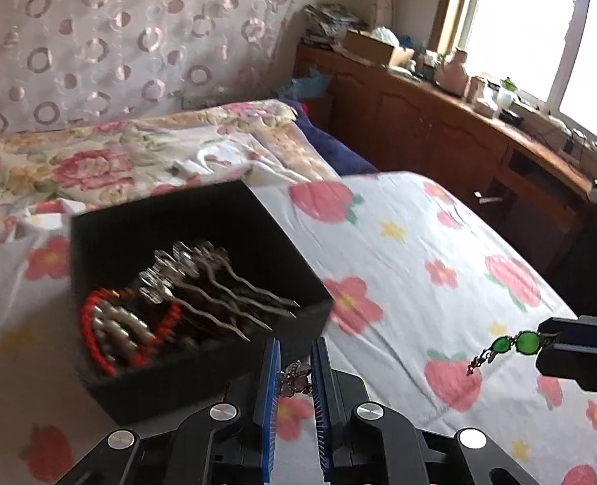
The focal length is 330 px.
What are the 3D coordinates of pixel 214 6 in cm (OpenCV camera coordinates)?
(-47.9, -137.9, 152.2)

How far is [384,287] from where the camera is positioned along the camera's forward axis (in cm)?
26.6

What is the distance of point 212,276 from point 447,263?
228 mm

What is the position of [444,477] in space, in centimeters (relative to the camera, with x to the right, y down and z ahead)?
(3.6, 5.6, 5.9)

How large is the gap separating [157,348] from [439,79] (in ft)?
5.890

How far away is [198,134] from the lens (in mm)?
1090

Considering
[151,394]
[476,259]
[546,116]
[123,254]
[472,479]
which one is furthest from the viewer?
[546,116]

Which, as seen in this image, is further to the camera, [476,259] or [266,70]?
[266,70]

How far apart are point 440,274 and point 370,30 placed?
206.6 centimetres

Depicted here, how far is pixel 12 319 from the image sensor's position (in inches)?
6.84

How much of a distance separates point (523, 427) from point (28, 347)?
0.359 metres

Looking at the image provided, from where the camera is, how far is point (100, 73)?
1.436m

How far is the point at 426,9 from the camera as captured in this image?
5.036 ft

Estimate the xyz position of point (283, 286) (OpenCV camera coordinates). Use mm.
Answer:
(-9, 27, 205)

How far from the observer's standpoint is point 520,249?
142.2 centimetres

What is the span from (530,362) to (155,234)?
32.3cm

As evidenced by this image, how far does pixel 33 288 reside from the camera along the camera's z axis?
19.8cm

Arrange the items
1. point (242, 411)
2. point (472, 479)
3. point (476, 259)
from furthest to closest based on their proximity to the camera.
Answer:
1. point (476, 259)
2. point (242, 411)
3. point (472, 479)

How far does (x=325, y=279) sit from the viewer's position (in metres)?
0.260

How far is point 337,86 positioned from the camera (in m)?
1.780

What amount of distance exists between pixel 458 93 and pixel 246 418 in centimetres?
176.2

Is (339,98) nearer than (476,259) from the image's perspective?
No

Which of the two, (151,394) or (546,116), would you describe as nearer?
(151,394)
